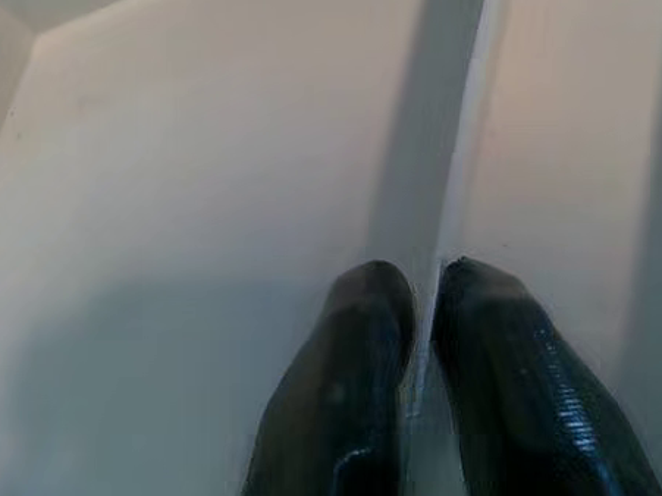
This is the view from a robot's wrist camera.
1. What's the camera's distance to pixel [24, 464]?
About 13.1 centimeters.
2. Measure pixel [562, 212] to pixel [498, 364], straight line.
About 4.9 centimeters.
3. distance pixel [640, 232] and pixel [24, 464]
About 13.2 centimeters.
